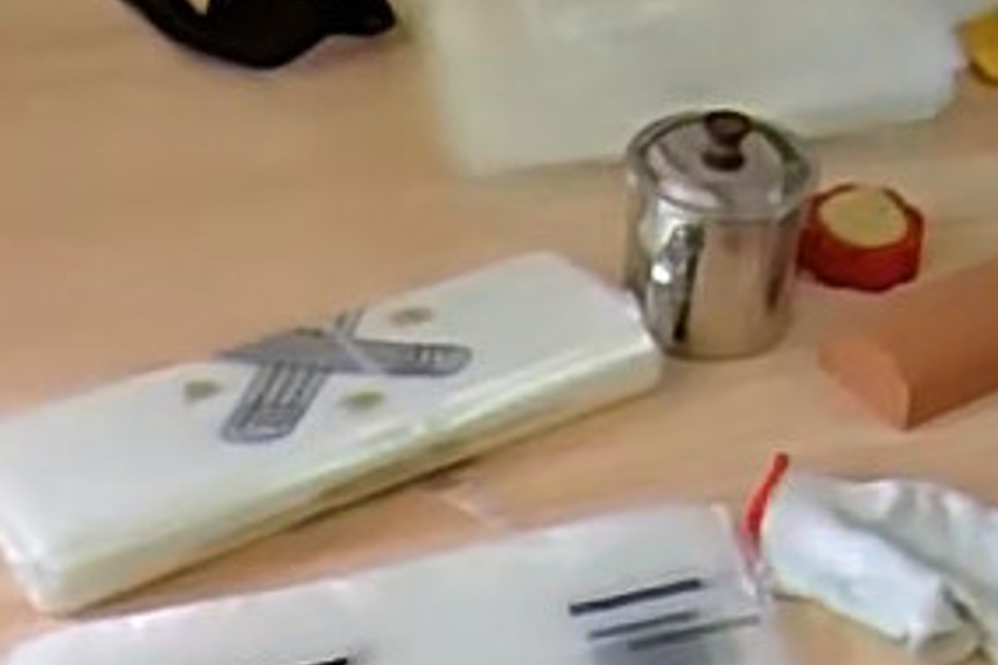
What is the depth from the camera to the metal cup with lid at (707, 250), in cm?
93.3
